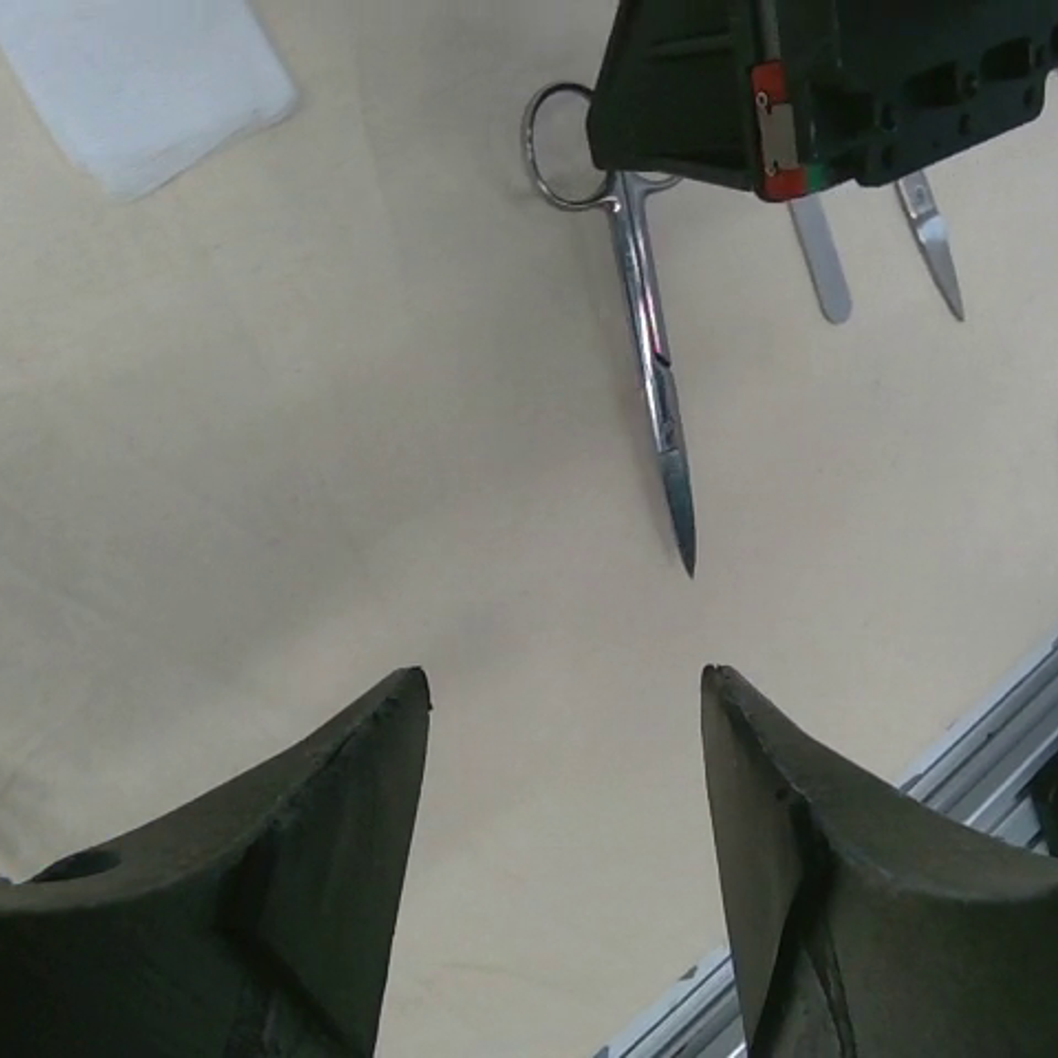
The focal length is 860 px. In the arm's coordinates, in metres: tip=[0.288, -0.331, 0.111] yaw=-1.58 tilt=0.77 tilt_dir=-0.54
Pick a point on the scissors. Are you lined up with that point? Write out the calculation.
Scissors: pixel (622, 192)
Spot straight below the gripper: (426, 565)
Gap right in the picture ≈ 0.058 m
Gap up in the picture ≈ 0.100 m
Picture right, in the arm's axes = (cos(yaw), sin(yaw)) = (cos(-1.58), sin(-1.58)) = (-0.009, -1.000)
Picture up, in the arm's axes = (-sin(yaw), cos(yaw)) = (1.000, -0.009)
Move = gap right × picture right + gap up × picture up = 0.058 × (-0.009, -1.000) + 0.100 × (1.000, -0.009) = (0.099, -0.059) m
New position = tip + move = (0.288, -0.331) + (0.099, -0.059) = (0.387, -0.390) m
Distance to move = √(0.099² + (-0.059)²) = 0.115 m
Lined up (within 0.02 m)? 0.115 ≥ 0.02, so no
